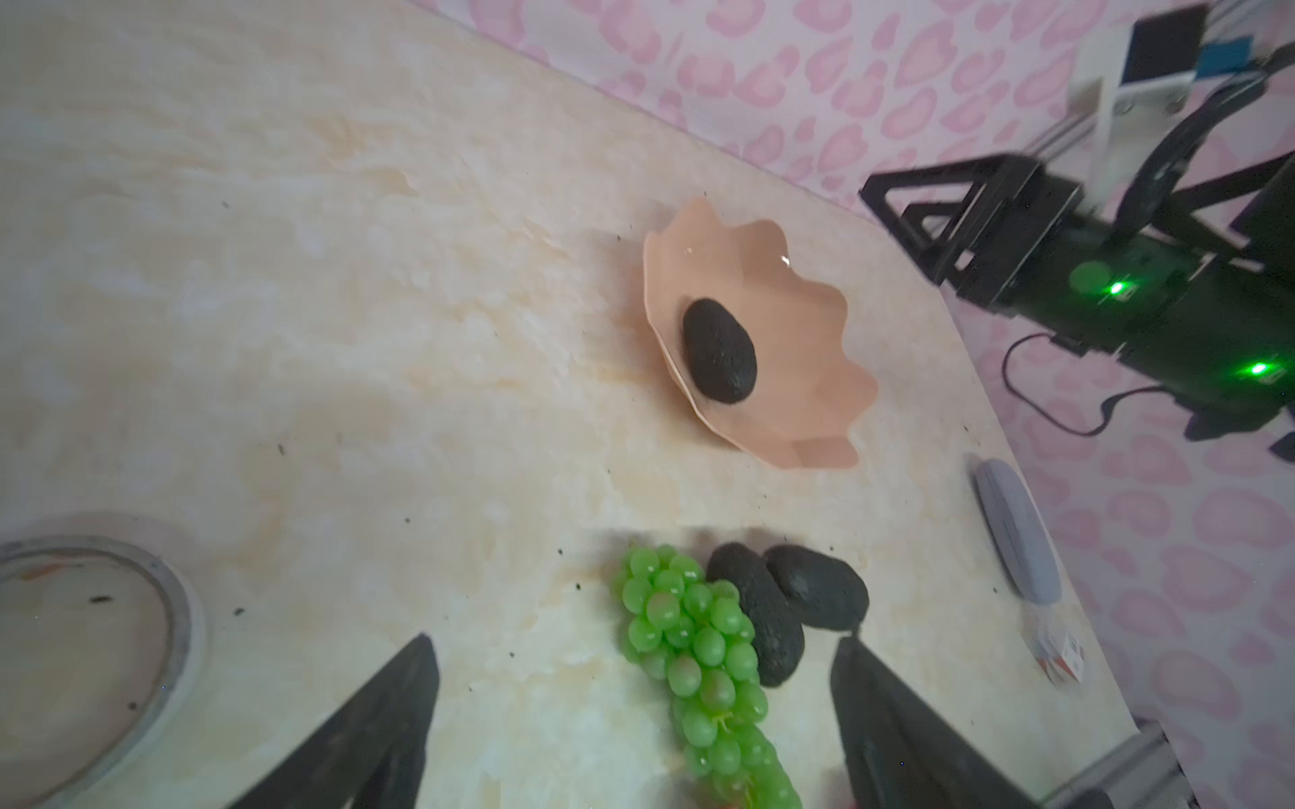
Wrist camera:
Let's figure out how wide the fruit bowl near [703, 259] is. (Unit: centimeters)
24.6 cm

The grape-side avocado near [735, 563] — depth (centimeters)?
30.5 cm

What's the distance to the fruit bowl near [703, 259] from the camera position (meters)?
0.436 m

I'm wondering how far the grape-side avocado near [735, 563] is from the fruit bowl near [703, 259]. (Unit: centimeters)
26.5 cm

